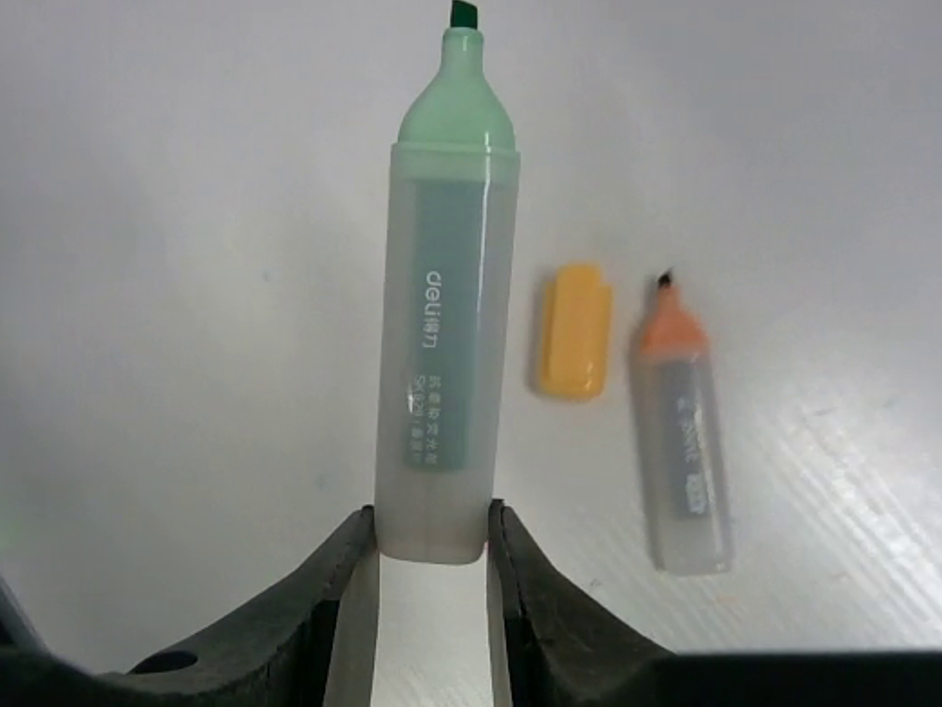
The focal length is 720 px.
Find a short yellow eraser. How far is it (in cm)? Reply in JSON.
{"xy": [572, 329], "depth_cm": 23.9}
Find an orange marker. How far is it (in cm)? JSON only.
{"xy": [678, 434], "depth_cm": 23.8}
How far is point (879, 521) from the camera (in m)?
0.23
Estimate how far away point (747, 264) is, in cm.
24.4
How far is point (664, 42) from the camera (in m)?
0.25
